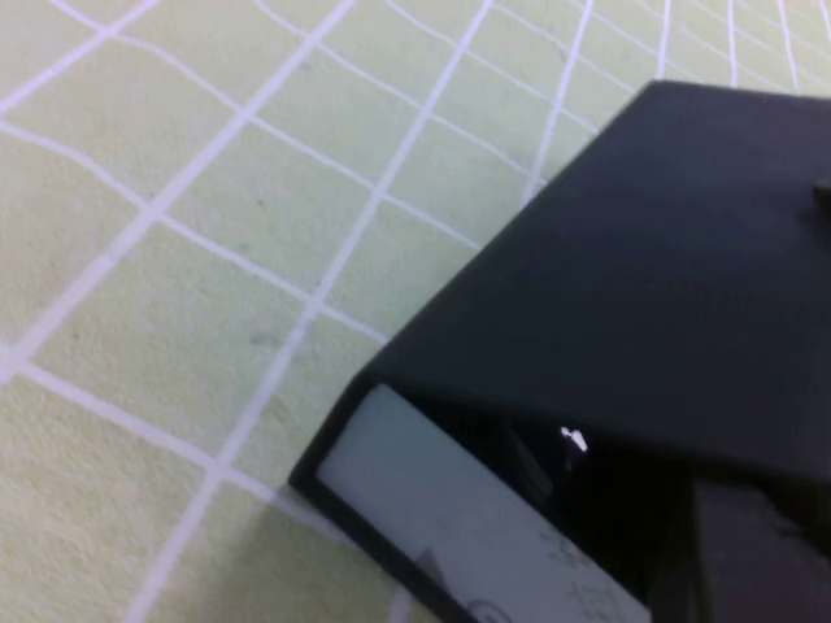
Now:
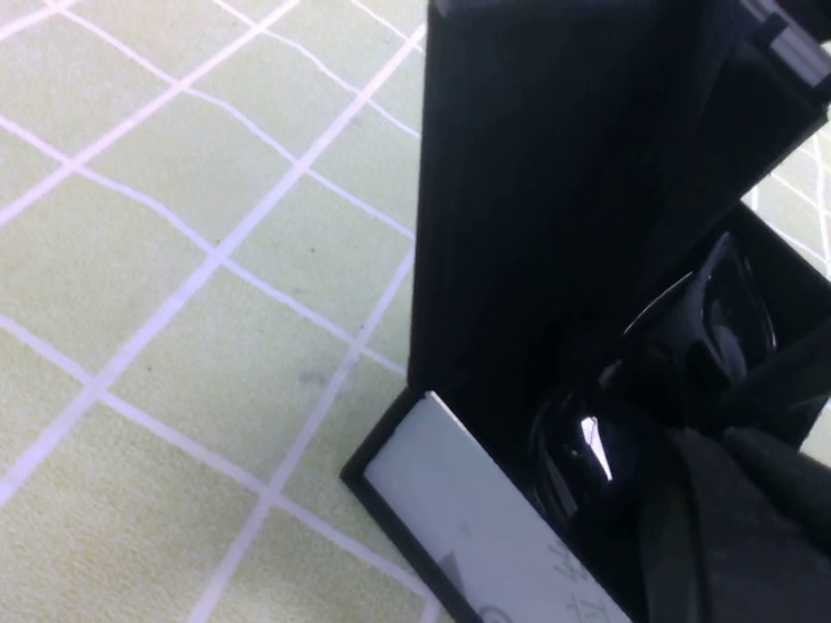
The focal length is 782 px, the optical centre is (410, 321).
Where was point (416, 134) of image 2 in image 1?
[373, 79]
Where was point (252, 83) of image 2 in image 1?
[188, 27]
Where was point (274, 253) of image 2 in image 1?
[217, 207]
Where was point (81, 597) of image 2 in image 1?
[1, 593]
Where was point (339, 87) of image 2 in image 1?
[285, 30]
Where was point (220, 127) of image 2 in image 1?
[152, 74]
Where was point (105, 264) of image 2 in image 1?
[23, 223]
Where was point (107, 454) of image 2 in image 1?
[28, 433]
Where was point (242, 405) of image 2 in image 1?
[184, 372]
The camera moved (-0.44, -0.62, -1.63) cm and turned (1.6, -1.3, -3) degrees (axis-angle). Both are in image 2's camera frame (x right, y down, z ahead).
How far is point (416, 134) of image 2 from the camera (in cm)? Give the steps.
Same point in image 1: (373, 79)
Lens distortion: small
With the camera's turn undone = (373, 79) rotated by (-1.6, 1.3, 3) degrees = (403, 102)
Shift in y = 102 − 134 = -32 px
Pixels from centre = 102 − 321 = -219 px
Depth = (focal length × move down − pixels from centre × move ahead) / shift = (782 × (-0.62) − (-219) × (-1.63)) / (-32) = (-484.84 − 356.97) / (-32) = -841.81 / (-32) = 26.3 cm
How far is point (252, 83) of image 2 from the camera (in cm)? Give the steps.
Same point in image 1: (188, 27)
Lens distortion: small
With the camera's turn undone = (188, 27) rotated by (-1.6, 1.3, 3) degrees = (224, 43)
Shift in y = 43 − 83 = -40 px
Pixels from centre = 43 − 321 = -278 px
Depth = (focal length × move down − pixels from centre × move ahead) / shift = (782 × (-0.62) − (-278) × (-1.63)) / (-40) = (-484.84 − 453.14) / (-40) = -937.98 / (-40) = 23.4 cm
